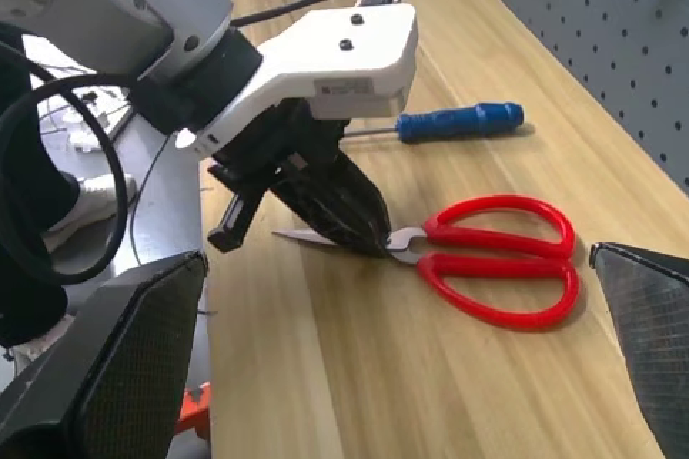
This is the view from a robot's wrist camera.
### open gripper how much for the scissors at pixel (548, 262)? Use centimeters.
around 8.8 cm

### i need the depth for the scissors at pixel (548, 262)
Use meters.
around 0.295 m

